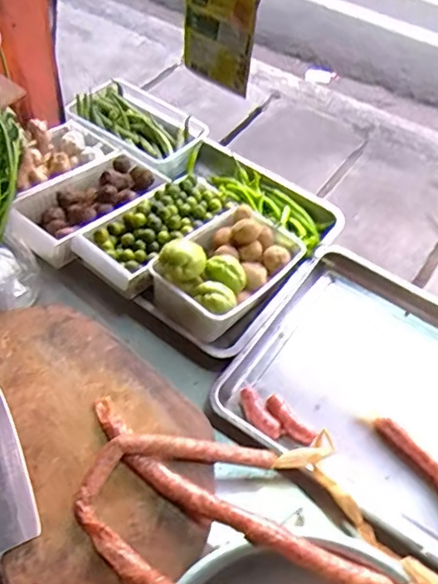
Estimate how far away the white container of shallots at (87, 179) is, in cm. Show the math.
Opposite edges: (40, 259), (149, 169)
Real span ≈ 24.5 cm
Span in pixels = √((149 − 40)² + (259 − 169)²) = 141 px
Focal length ≈ 530 px
Depth = focal length × real span ÷ span in pixels = 530 × 24.5 ÷ 141 = 92.1 cm
